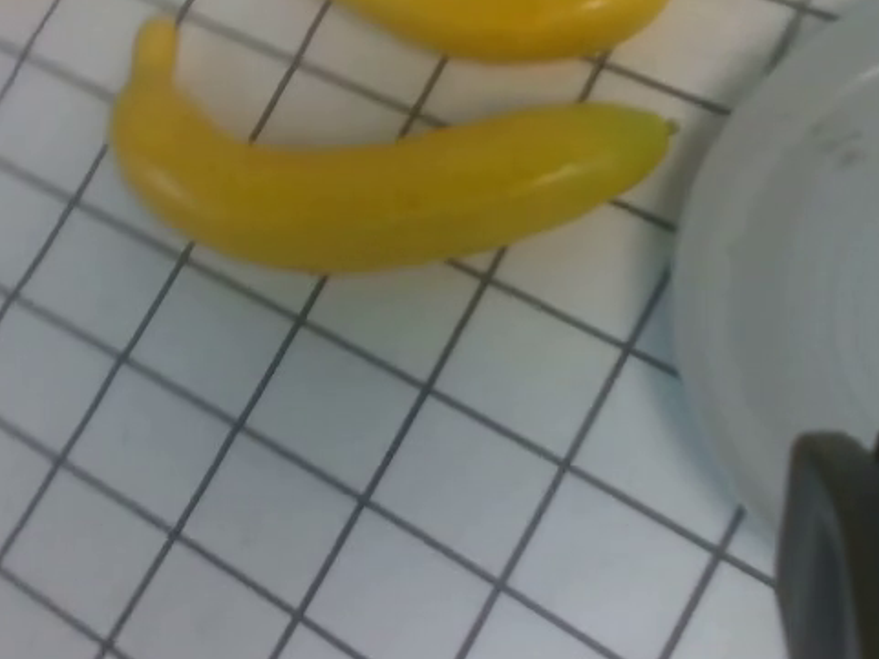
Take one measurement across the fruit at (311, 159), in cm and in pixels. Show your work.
True size ≈ 15.4 cm
Edge pixels: (112, 121), (583, 212)
Size in the image = sqrt((583 - 112)^2 + (212 - 121)^2) = 480 px
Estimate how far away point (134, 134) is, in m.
0.349
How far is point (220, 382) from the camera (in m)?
0.357
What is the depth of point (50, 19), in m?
0.412
